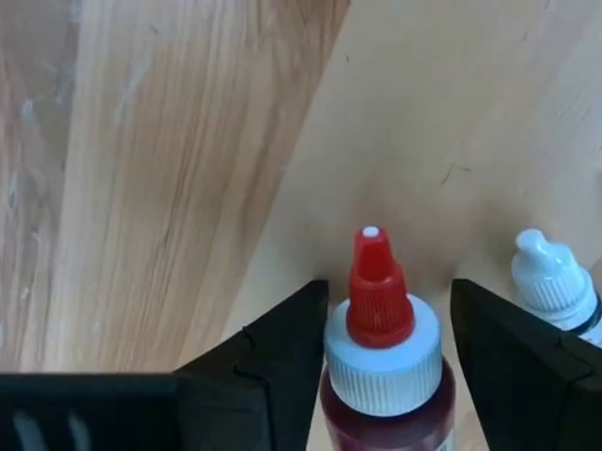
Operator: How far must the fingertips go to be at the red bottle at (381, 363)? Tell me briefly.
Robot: The Euclidean distance from the gripper fingertips to the red bottle at (381, 363) is 0.025 metres.
